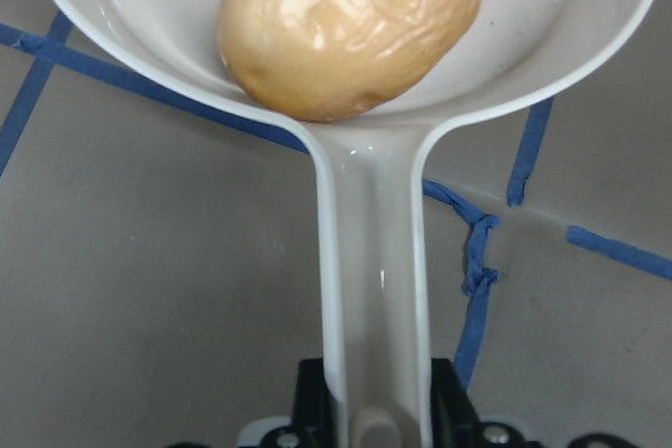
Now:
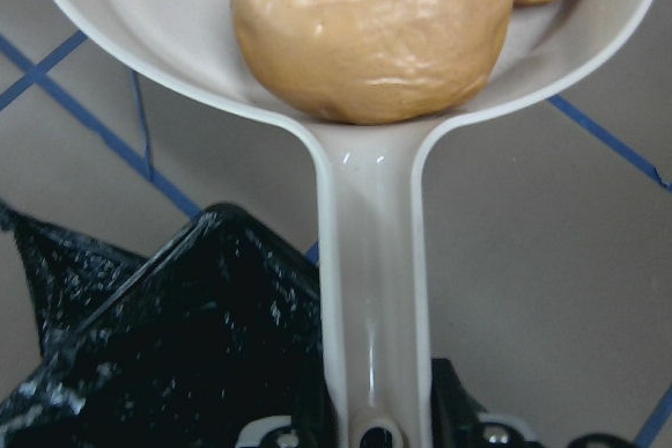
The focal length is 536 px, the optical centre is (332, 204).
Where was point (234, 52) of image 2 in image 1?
out of view
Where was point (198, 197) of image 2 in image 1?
out of view
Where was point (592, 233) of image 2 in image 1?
out of view
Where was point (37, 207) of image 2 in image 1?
out of view
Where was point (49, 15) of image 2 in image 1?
out of view
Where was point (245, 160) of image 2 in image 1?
out of view
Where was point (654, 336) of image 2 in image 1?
out of view
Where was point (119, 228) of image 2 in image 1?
out of view
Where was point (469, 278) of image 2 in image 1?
out of view
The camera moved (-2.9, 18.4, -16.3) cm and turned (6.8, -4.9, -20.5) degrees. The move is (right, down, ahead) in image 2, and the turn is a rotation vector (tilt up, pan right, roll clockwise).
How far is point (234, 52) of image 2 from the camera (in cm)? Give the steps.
Match in image 1: out of view, so can't triangulate
Depth by eye ≈ 20.2 cm
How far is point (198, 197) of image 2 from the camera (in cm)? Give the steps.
Match in image 1: out of view, so can't triangulate
Depth by eye ≈ 36.5 cm
